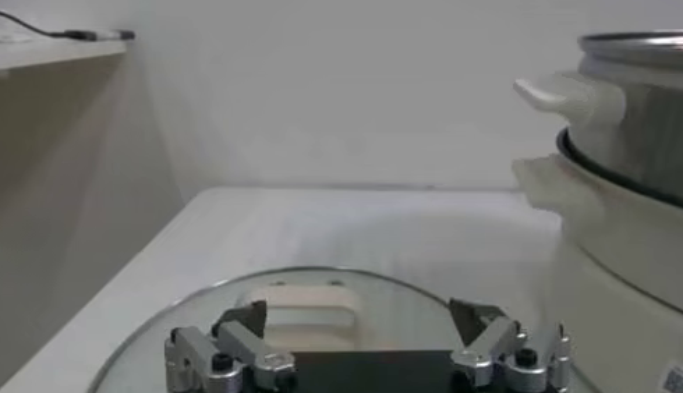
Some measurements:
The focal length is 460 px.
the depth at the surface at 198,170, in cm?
The surface at 198,170 sits about 68.9 cm away.
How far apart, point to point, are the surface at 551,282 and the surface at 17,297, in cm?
Just about 85.0 cm.
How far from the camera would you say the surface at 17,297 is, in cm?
Somewhere near 78.2 cm.
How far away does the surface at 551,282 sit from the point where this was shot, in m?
Depth: 0.359 m.
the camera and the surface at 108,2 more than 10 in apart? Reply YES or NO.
YES
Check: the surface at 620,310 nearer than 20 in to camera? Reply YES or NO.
YES
